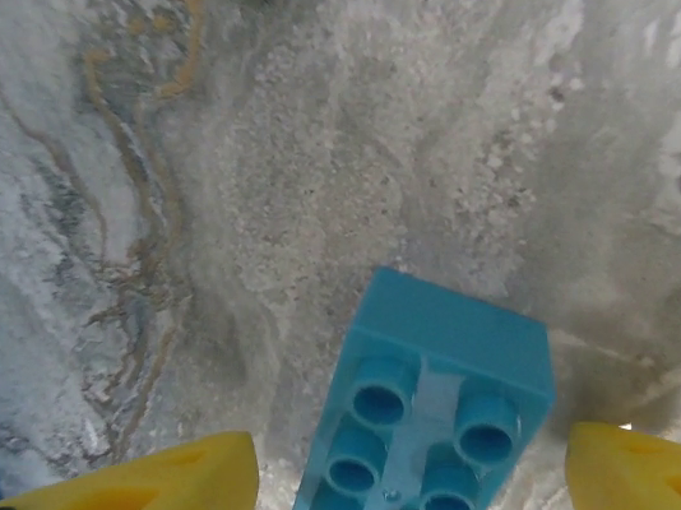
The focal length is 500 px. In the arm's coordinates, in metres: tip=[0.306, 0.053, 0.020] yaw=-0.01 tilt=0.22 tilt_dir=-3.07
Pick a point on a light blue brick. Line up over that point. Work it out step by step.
Light blue brick: pixel (424, 429)
Going straight down, the gripper lands at: (411, 450)
Error right in the image ≈ 0.005 m
Error up in the image ≈ 0.016 m
Image right, in the arm's axes = (cos(yaw), sin(yaw)) = (cos(-0.01), sin(-0.01)) = (1.000, -0.010)
Image up, in the arm's axes = (-sin(yaw), cos(yaw)) = (0.010, 1.000)
Move = error right × image right + error up × image up = 0.005 × (1.000, -0.010) + 0.016 × (0.010, 1.000) = (0.005, 0.016) m
Target = tip + move = (0.306, 0.053) + (0.005, 0.016) = (0.311, 0.069) m
Distance to move = √(0.005² + 0.016²) = 0.017 m
Lined up before moving (within 0.02 m)? 0.017 < 0.02, so yes
